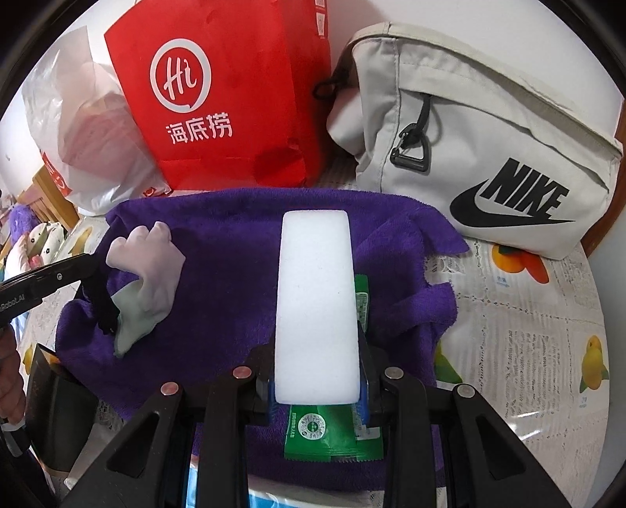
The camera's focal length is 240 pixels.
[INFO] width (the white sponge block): 30 millimetres
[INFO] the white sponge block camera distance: 80 millimetres
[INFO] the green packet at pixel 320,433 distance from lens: 110 millimetres
